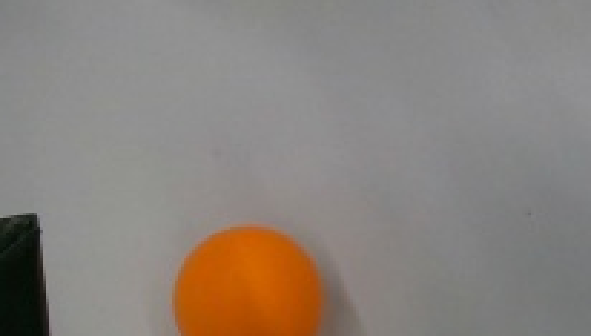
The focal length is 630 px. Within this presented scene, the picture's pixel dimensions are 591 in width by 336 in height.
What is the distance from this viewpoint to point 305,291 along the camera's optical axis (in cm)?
15.6

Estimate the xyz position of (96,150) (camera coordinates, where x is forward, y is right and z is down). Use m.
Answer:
(0.213, -0.068, -0.006)

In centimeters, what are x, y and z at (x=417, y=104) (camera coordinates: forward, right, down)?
(22.1, 4.3, -2.2)

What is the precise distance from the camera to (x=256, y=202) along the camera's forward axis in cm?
20.3

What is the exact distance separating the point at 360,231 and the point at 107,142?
0.092m

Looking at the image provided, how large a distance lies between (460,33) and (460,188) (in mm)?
66

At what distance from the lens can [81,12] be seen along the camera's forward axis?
0.798 feet

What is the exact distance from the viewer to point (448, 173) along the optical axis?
20.7cm

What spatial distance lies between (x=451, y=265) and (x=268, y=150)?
71 mm

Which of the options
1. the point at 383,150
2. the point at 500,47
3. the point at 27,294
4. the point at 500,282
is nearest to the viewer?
the point at 27,294

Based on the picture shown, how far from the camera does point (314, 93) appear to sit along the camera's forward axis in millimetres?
224

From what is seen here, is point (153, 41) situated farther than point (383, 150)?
Yes

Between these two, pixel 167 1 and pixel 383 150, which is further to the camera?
pixel 167 1

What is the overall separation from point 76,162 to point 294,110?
7.7 cm

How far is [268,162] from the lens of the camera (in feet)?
0.689

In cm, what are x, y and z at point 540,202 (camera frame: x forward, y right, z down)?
(20.2, 7.9, 1.1)

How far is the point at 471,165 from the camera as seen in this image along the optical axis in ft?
0.685

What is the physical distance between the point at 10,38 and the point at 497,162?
185 mm

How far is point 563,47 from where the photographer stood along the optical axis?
233 millimetres

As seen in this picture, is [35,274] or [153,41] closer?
[35,274]

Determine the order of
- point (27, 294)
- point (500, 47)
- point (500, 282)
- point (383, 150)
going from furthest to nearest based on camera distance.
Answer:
point (500, 47) > point (383, 150) > point (500, 282) > point (27, 294)

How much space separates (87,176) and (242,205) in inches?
2.11

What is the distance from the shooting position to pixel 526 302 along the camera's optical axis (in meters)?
0.186
